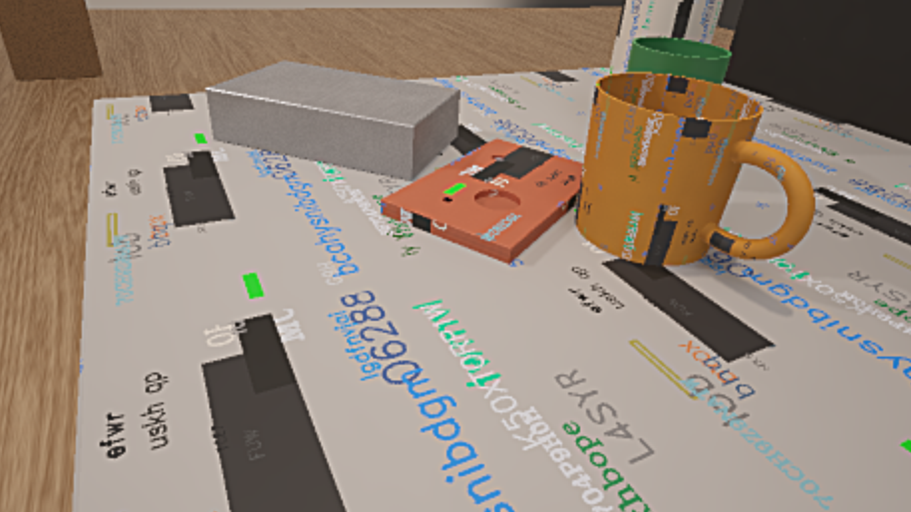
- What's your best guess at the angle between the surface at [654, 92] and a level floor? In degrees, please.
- about 88 deg
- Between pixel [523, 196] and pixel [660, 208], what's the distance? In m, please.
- about 0.08 metres
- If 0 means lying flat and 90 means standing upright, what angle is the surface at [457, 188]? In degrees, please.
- about 1 deg
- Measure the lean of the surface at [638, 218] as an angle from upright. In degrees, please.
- about 2 deg
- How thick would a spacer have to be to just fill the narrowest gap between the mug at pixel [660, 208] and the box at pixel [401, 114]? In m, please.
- about 0.10 metres
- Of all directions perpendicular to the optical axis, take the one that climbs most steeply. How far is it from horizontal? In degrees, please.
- about 58 deg
